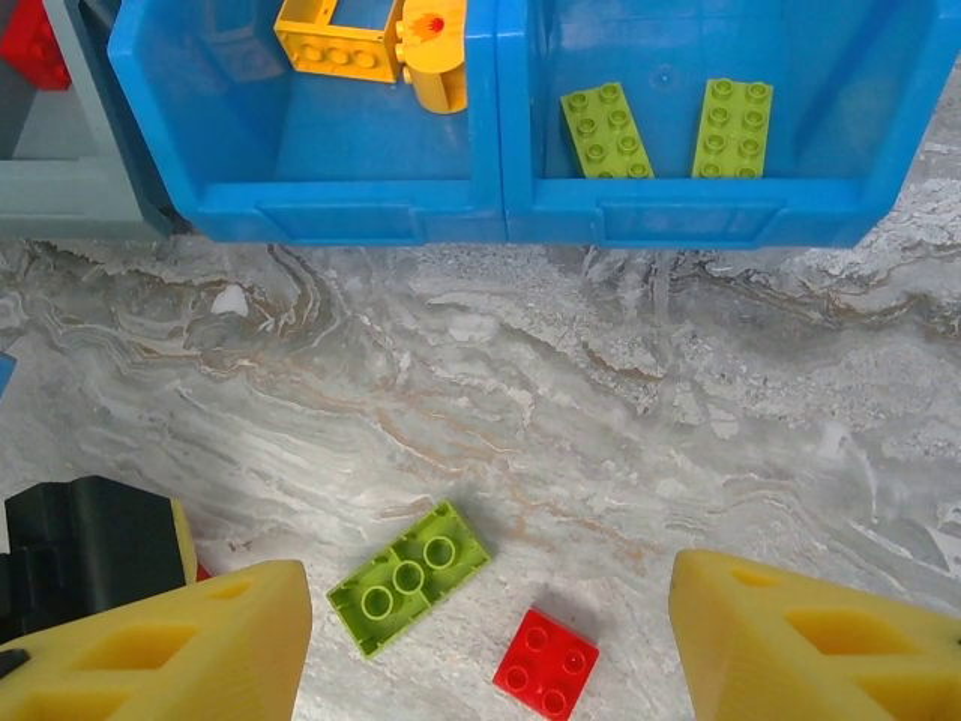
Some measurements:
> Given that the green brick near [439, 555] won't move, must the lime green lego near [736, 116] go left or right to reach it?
Left
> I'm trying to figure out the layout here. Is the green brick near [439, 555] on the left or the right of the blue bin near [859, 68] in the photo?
Left
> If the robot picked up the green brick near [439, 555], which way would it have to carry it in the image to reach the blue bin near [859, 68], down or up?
Up
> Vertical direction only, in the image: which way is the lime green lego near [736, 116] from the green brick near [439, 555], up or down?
Up
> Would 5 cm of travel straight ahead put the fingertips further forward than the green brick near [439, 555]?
No
